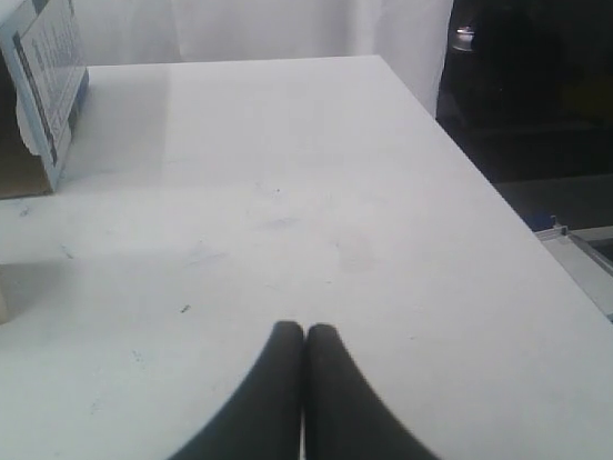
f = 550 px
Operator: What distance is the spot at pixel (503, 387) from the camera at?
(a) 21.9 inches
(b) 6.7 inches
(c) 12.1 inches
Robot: (c) 12.1 inches
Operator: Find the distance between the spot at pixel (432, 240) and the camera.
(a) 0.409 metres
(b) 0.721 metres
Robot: (a) 0.409 metres
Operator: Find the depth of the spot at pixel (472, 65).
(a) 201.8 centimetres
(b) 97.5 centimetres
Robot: (a) 201.8 centimetres
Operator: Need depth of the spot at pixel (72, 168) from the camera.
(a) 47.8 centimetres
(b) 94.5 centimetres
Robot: (a) 47.8 centimetres
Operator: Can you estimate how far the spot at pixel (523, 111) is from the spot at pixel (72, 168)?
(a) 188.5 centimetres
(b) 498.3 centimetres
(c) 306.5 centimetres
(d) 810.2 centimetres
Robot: (a) 188.5 centimetres
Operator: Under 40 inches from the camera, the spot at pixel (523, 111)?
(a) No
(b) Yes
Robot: (a) No
